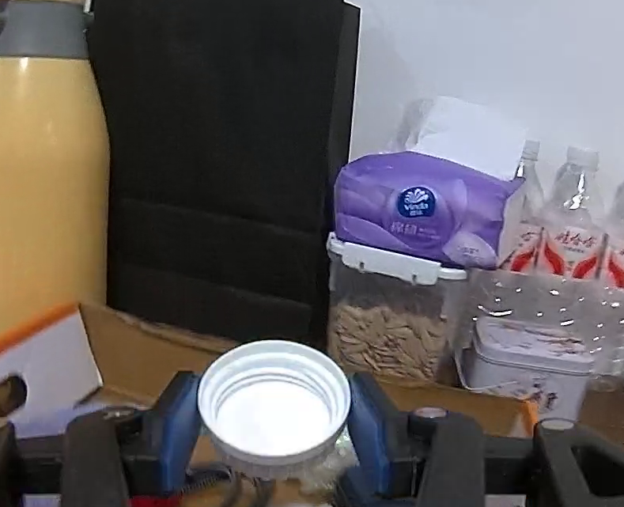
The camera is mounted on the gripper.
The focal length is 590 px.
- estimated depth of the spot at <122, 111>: 52.1 cm
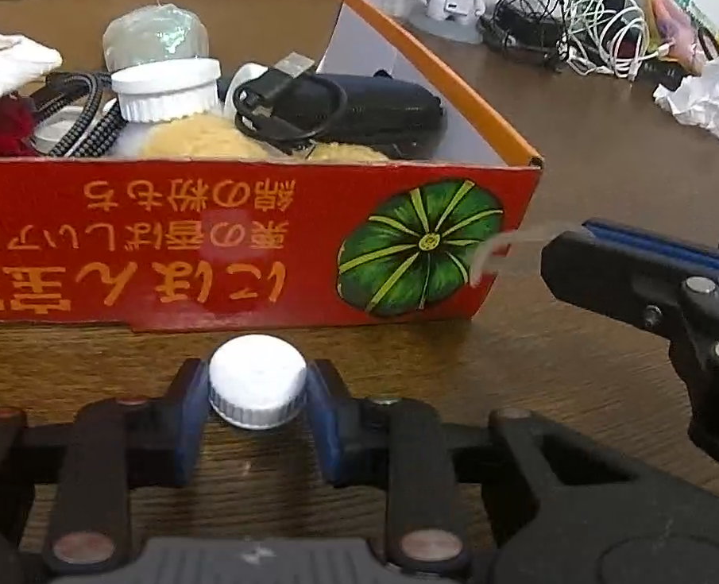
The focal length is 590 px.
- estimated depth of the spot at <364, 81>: 22.8 cm
